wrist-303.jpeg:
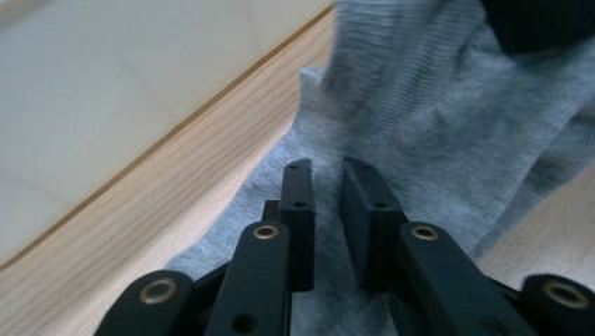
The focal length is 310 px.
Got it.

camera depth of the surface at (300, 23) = 16.7 centimeters
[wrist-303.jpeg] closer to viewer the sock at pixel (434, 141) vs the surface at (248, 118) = the sock at pixel (434, 141)
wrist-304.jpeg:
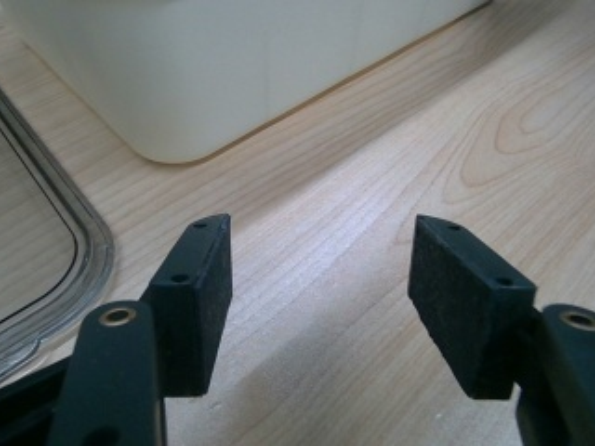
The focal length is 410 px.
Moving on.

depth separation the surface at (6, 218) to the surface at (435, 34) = 10.2 centimeters
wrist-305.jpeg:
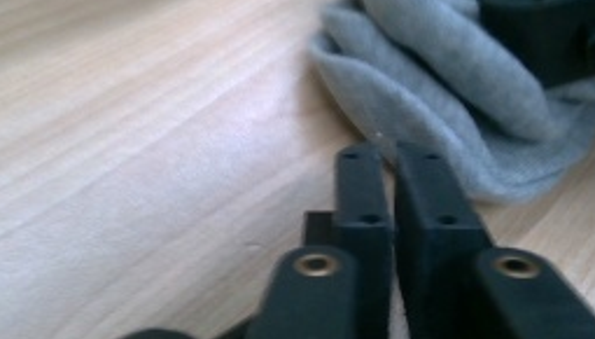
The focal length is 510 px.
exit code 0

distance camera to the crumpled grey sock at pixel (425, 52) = 10.0 centimeters
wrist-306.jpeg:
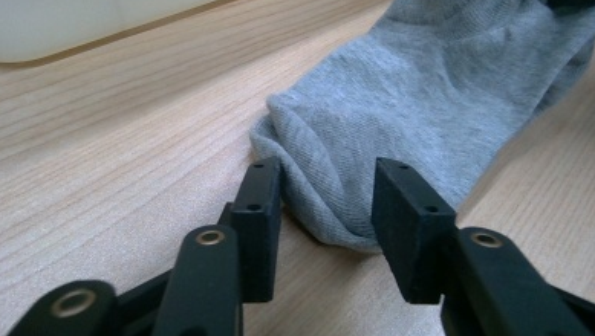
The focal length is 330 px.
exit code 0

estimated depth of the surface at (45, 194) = 10.1 centimeters
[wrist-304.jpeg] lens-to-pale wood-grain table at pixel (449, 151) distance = 18.7 centimeters
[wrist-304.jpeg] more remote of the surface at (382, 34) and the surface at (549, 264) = the surface at (382, 34)
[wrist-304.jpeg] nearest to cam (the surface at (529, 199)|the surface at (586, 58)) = the surface at (529, 199)
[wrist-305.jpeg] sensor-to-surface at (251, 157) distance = 11.5 centimeters
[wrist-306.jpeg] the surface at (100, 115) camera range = 12.0 centimeters
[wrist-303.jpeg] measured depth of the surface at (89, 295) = 11.6 centimeters
